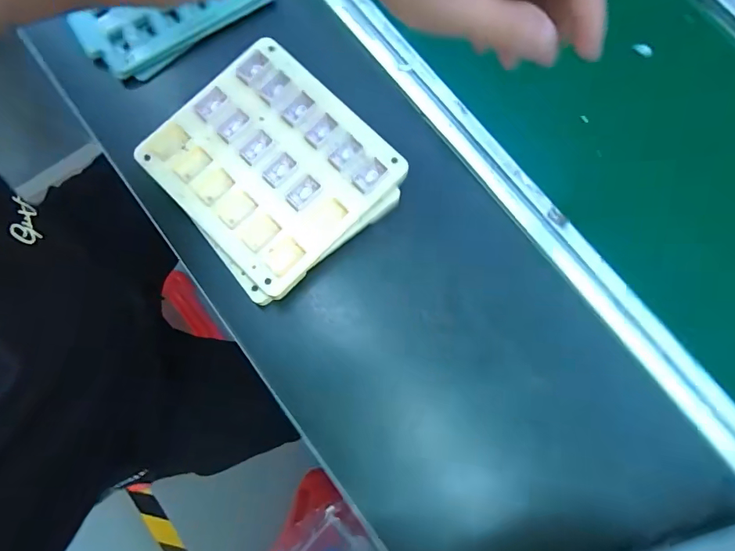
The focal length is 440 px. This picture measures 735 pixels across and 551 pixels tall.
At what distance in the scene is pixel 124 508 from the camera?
1.043 m

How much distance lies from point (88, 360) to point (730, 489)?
1.845 feet

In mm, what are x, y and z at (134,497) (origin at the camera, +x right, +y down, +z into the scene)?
(-586, 555, 1070)

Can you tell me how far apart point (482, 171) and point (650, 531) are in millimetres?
379

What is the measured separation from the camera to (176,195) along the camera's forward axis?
15.66 inches

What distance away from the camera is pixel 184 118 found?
16.41 inches

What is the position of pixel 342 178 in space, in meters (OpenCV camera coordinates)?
(-0.024, -0.091, 0.410)

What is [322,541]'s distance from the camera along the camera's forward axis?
596 mm

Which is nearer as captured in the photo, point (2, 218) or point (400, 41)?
point (2, 218)

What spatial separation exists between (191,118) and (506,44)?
30.1 cm

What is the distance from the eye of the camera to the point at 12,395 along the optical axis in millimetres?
225

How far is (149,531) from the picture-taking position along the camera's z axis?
1.050 meters

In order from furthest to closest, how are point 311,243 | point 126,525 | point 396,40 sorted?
point 126,525 → point 396,40 → point 311,243

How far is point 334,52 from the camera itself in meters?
0.516

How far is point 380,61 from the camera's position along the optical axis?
0.493 meters

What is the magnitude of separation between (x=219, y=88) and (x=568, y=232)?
0.375 meters

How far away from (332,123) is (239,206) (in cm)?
11.8

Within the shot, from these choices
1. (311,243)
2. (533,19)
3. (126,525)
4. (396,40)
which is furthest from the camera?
(126,525)

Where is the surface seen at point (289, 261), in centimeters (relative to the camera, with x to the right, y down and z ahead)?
(-7.3, -1.3, 40.3)

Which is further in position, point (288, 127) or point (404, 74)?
point (404, 74)

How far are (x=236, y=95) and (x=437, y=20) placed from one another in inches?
9.77

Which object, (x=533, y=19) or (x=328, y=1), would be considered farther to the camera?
(x=328, y=1)

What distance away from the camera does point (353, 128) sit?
417mm
